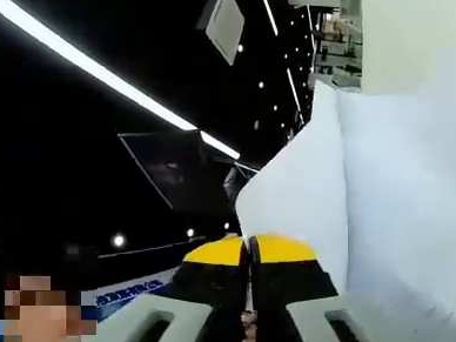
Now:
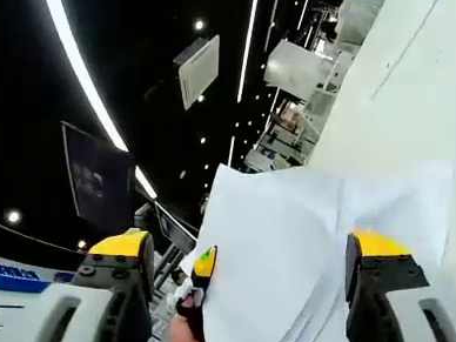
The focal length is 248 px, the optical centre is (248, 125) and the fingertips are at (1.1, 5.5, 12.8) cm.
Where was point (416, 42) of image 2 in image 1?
out of view
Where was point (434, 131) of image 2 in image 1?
out of view
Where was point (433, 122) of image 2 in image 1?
out of view
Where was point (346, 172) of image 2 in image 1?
[402, 57]
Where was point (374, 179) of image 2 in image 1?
[436, 52]
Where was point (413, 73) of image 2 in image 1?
out of view
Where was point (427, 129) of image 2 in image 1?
out of view
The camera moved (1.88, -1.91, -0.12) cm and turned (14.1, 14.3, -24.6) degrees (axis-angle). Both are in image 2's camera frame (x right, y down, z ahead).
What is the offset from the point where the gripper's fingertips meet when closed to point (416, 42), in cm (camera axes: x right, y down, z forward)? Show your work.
Same point in image 1: out of view, so can't triangulate
Depth by eye ≈ 23.6 cm
Right of the camera ≈ 20.2 cm
Down from the camera ≈ -9.9 cm
From the fingertips = (right, down, depth) - fingertips = (20.2, -9.9, 23.6) - (1.1, 5.5, 12.8) = (19.1, -15.4, 10.8) cm
Is that point where the fingertips would close? no
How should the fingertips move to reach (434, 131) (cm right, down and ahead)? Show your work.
Same point in image 1: out of view, so can't triangulate
Depth by eye ≈ 13.4 cm
Right of the camera ≈ 12.6 cm
Down from the camera ≈ 0.4 cm
From the fingertips = (right, down, depth) - fingertips = (12.6, 0.4, 13.4) - (1.1, 5.5, 12.8) = (11.5, -5.1, 0.6) cm
Is that point where the fingertips would close? no
